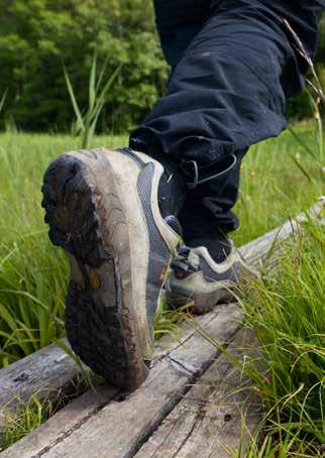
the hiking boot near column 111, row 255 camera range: 1.036 m.
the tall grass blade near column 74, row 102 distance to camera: 1.635 m.
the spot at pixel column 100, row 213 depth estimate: 1.023 m.
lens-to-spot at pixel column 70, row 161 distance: 1.021 m.
